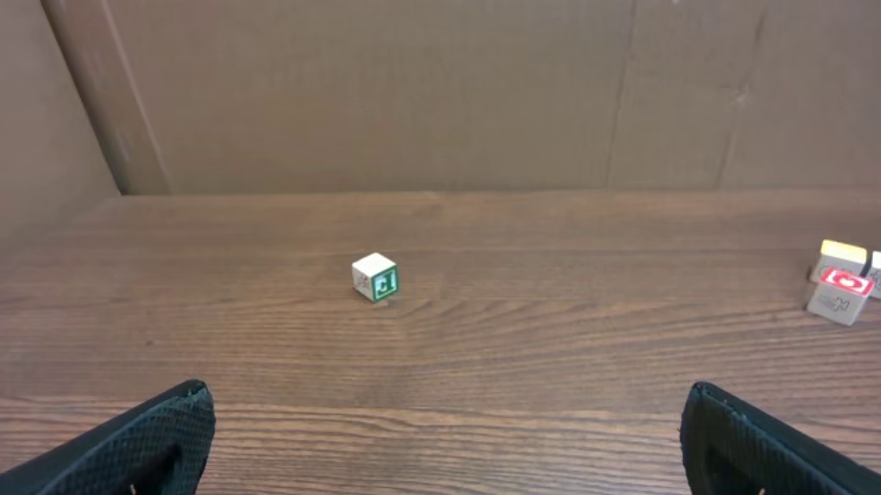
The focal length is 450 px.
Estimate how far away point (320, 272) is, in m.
0.451
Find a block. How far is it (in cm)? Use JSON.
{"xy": [375, 268], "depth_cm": 39.6}
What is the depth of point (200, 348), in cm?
36.0
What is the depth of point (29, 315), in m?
0.412
